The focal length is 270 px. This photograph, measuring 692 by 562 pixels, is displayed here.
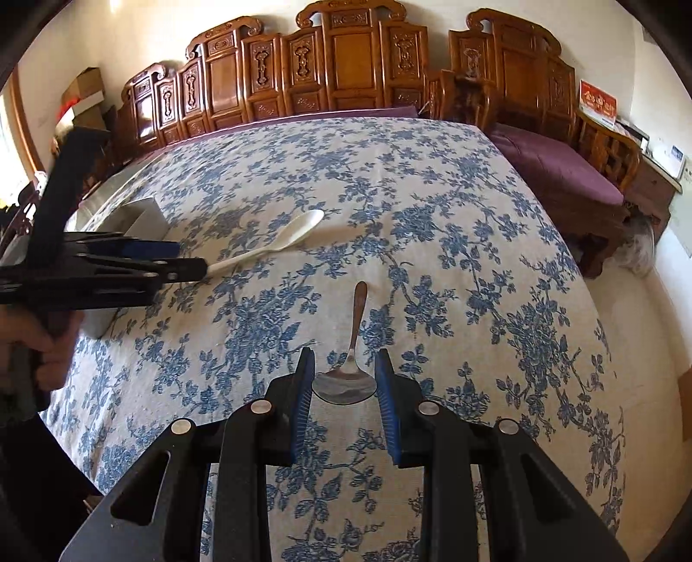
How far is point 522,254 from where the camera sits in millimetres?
233

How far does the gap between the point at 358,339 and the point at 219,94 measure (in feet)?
5.180

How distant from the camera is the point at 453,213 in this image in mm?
281

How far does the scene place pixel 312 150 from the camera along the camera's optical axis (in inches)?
17.17

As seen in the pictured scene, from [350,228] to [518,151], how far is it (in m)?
0.724

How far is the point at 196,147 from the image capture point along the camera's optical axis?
0.611 m

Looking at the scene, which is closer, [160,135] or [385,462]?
[385,462]

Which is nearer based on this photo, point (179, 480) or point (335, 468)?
point (179, 480)

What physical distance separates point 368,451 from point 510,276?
0.197 meters

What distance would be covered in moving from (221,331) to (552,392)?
0.271m

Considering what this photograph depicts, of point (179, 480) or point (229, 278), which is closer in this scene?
point (179, 480)

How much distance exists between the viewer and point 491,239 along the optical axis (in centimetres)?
25.0

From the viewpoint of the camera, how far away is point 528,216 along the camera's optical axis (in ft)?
0.896

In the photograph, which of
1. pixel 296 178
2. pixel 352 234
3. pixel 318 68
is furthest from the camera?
pixel 318 68

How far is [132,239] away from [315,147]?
0.372 m

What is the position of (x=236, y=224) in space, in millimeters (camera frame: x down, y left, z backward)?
(-84, 134, -305)

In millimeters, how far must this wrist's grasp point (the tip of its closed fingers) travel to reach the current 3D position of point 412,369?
66

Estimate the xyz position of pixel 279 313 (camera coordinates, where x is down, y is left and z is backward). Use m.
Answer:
(0.018, 0.054, -0.215)

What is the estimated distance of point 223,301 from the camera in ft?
0.750

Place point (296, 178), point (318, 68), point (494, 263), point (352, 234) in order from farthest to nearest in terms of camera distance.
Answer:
point (318, 68)
point (296, 178)
point (352, 234)
point (494, 263)

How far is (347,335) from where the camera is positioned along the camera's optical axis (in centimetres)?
19.7

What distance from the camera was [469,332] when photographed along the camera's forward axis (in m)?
0.186

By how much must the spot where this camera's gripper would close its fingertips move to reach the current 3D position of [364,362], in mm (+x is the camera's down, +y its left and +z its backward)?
(12, -13, -52)

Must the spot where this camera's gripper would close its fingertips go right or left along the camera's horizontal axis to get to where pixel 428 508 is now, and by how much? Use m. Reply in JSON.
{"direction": "right", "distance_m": 0.018}

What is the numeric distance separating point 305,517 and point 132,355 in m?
0.214

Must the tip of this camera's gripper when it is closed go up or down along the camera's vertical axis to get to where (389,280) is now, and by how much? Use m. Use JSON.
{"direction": "up", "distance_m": 0.046}

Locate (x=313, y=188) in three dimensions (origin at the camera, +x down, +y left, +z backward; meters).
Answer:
(-0.139, 0.041, -0.339)
